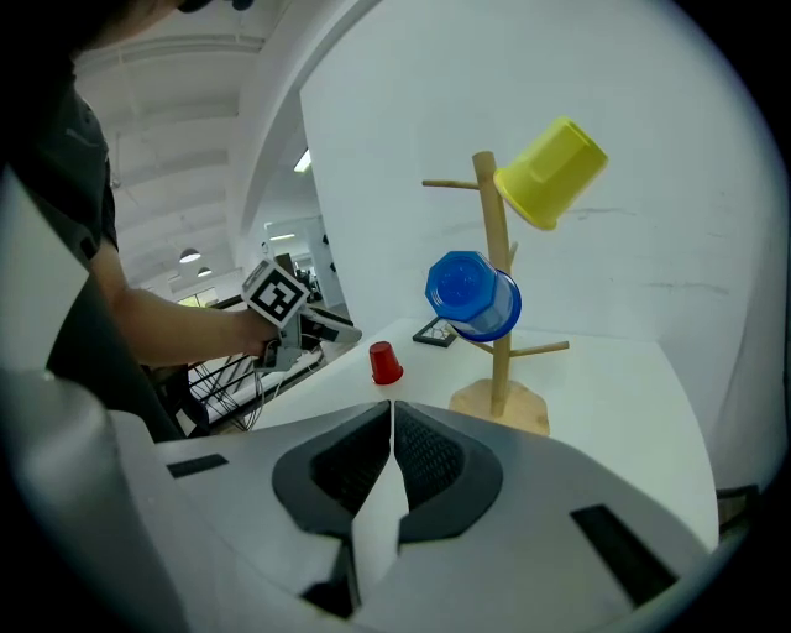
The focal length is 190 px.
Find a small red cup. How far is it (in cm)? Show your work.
Pixel: (386, 362)
Opposite edges: (373, 345), (391, 382)
Apparent span = sqrt((391 - 373)**2 + (382 - 345)**2) = 41 px
Real span ~ 9.0 cm
Depth = focal length * real span / apparent span = 190 * 9.0 / 41 = 41.7 cm
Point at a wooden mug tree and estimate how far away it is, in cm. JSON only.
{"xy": [498, 381], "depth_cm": 21.6}
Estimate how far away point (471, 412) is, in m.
0.261
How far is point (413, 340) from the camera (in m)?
0.545
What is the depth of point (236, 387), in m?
1.648
